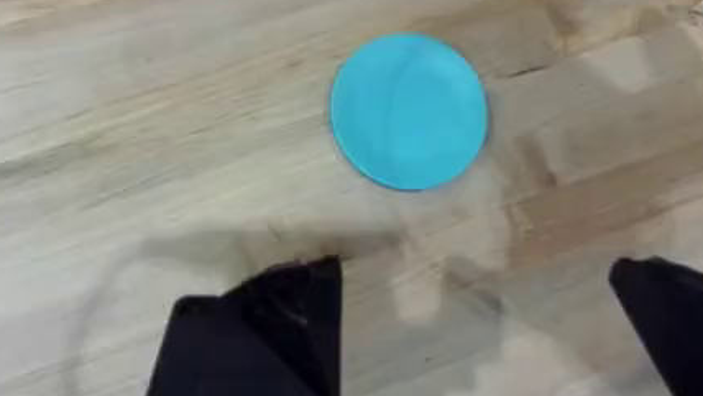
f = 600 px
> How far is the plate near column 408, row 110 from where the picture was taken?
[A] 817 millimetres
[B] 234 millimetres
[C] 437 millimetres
C
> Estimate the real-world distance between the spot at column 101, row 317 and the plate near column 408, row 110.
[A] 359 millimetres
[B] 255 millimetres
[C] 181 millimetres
B
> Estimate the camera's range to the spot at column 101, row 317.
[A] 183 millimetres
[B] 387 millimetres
B
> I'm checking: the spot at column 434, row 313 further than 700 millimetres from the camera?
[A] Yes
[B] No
B
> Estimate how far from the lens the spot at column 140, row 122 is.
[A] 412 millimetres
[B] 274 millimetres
A
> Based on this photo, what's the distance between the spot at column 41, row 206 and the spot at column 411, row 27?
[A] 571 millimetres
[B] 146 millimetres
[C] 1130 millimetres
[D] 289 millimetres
D
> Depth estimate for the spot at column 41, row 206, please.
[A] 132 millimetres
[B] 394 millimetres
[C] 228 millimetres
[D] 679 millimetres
B
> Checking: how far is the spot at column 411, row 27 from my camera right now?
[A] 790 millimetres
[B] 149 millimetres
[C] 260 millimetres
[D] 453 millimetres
D
